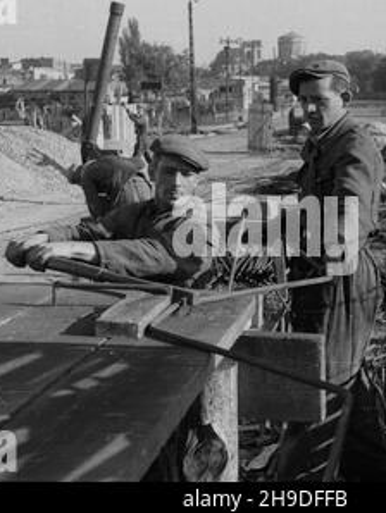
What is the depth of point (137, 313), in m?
3.248
